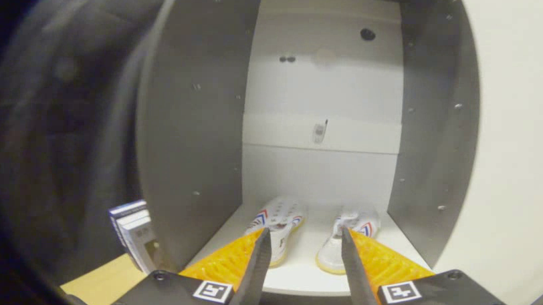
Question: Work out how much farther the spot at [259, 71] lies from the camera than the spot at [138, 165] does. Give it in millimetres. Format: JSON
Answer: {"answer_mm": 262}

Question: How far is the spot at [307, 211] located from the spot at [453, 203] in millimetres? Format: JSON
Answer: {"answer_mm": 317}

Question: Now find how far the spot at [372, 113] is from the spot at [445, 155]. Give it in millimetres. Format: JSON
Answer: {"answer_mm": 220}

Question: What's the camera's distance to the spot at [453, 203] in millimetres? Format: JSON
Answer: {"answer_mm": 192}

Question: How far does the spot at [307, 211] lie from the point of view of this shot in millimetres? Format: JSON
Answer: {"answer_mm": 467}

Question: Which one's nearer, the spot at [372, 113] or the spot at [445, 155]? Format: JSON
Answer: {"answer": "spot at [445, 155]"}

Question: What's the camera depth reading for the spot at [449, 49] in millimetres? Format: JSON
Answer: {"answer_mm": 198}

